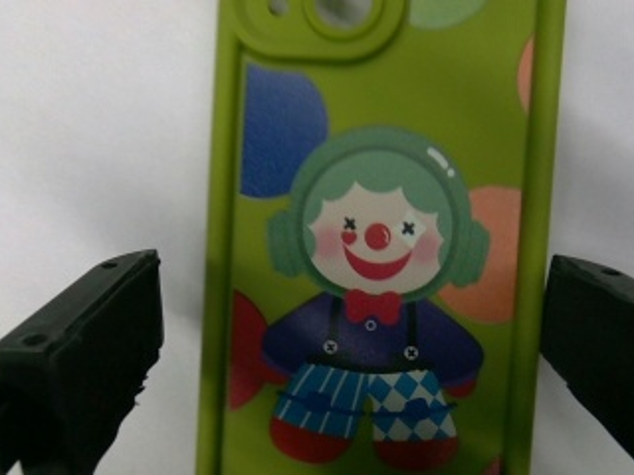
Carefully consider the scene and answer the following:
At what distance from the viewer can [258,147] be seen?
3.27 inches

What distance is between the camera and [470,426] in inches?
3.41

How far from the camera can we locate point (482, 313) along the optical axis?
3.33 inches

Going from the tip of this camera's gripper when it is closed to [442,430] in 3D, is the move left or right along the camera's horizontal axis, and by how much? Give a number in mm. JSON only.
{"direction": "right", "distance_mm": 19}

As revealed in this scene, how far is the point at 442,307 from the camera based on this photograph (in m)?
0.085

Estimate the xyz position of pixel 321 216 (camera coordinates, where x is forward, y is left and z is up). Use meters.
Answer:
(0.083, -0.001, 0.004)

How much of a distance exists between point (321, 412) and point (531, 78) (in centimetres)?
8.5

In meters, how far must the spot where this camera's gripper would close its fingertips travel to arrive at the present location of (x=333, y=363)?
0.033

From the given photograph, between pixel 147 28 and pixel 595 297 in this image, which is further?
pixel 147 28

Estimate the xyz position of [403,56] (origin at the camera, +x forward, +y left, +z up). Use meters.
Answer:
(0.082, -0.016, 0.034)

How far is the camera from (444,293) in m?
0.084

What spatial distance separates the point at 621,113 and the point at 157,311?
0.369ft

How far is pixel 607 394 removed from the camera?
0.074 m

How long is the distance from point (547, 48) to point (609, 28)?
19 mm

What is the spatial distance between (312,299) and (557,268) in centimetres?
4.7

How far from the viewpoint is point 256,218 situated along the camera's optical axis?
0.084 meters

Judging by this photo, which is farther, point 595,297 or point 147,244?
point 147,244

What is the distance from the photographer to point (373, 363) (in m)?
0.085

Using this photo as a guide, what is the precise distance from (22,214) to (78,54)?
0.145ft

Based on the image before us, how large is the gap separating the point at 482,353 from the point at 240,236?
0.173 ft

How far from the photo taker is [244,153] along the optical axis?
0.083m

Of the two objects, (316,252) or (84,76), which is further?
(84,76)

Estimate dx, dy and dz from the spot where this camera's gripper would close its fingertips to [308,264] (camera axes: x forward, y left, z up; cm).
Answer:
(-2.9, 0.8, 0.1)

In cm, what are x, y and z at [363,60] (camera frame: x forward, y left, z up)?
(8.2, -0.9, 3.4)

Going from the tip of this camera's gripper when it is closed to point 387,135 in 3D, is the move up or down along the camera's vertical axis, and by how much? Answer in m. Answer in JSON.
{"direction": "up", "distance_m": 0.026}
